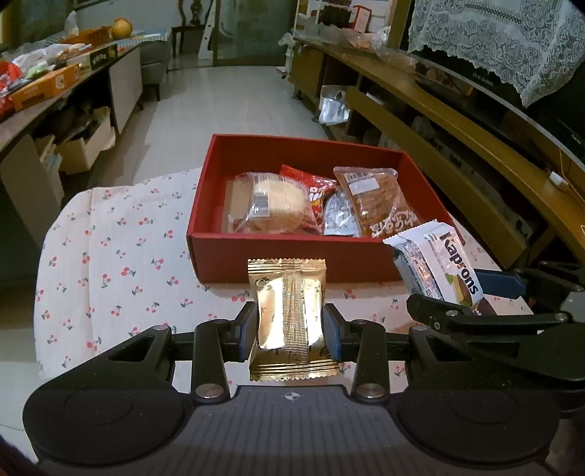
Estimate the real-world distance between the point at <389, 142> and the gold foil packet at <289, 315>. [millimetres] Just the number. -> 763
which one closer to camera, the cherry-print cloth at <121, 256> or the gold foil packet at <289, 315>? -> gold foil packet
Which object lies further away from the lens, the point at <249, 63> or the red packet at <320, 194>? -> point at <249, 63>
